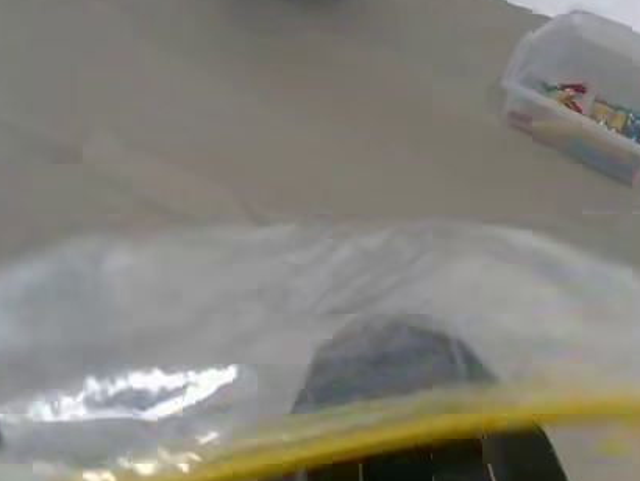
which nearer the point at <133, 61> or the point at <50, 224> ... point at <50, 224>
depth reading for the point at <455, 480> (m) ... 0.066
the point at <219, 199> camera depth (m) ... 0.261
the point at <448, 103> z-depth (m) ... 0.371
farthest of the point at <472, 8> and the point at <41, 127> ... point at <472, 8>
